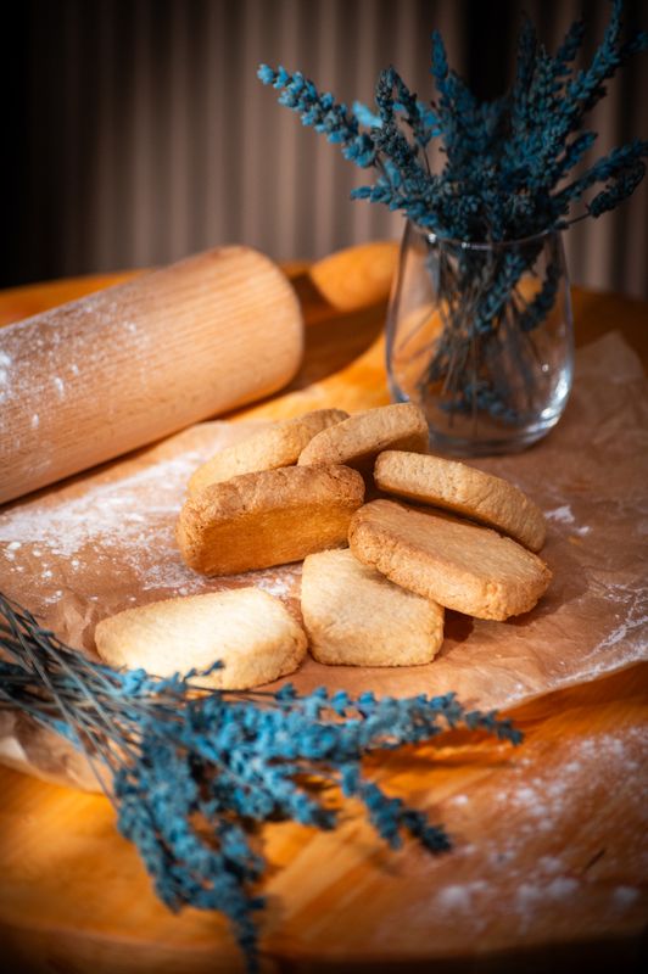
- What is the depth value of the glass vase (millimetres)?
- 837 millimetres
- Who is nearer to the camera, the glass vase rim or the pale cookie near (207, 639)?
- the pale cookie
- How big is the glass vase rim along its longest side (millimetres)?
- 64 millimetres
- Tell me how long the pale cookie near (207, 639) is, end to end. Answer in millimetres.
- 76 millimetres
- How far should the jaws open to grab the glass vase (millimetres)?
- 83 millimetres
